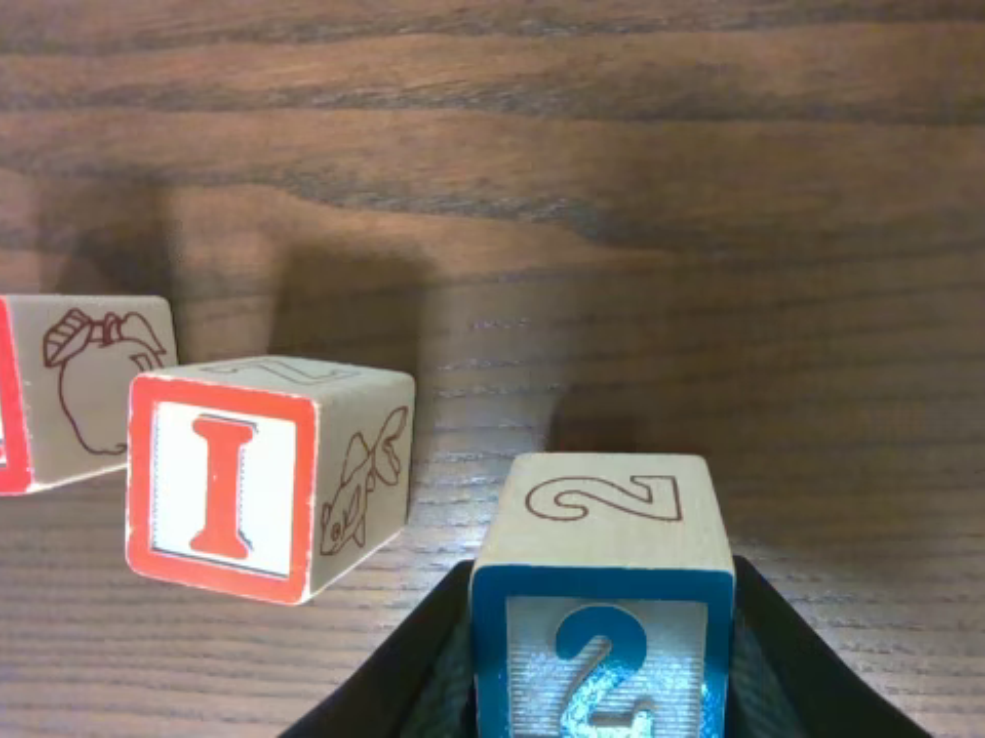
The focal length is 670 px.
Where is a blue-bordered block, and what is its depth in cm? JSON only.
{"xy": [604, 566], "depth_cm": 7.3}
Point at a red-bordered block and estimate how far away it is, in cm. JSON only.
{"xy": [220, 439], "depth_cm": 9.1}
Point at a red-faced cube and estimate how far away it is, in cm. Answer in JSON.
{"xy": [271, 433], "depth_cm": 8.9}
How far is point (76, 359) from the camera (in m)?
0.106
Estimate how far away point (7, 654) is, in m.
0.140
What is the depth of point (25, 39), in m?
0.126
